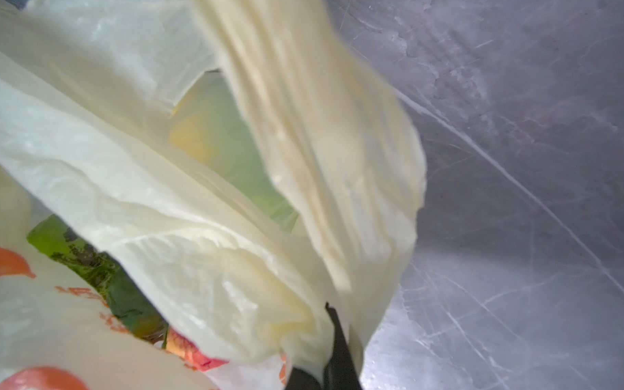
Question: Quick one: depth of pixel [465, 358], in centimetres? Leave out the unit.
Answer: 15.5

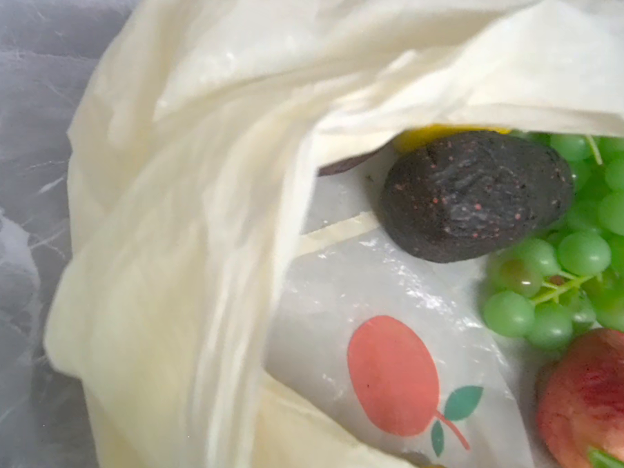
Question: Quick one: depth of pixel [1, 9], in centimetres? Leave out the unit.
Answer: 18.5

